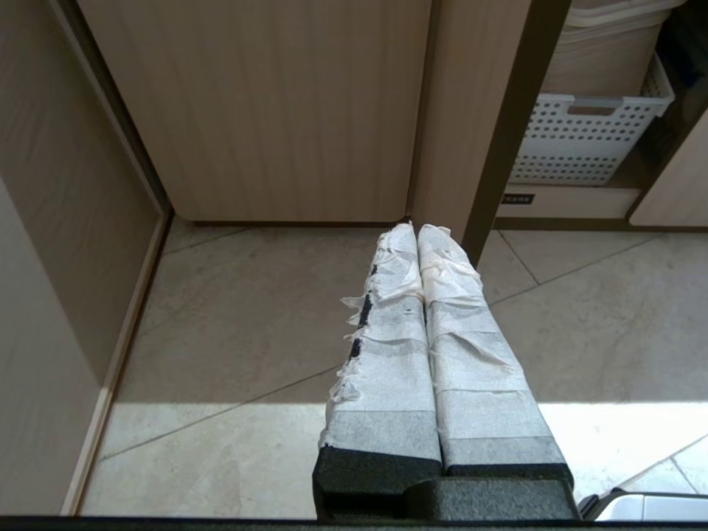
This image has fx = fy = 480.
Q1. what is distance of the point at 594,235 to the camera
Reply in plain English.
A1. It's roughly 941 millimeters from the lens.

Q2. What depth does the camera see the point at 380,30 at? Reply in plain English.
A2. Close to 588 millimeters.

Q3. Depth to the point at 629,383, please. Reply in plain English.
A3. Looks like 761 millimeters.

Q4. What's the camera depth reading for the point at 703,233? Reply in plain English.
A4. That's 940 millimeters.

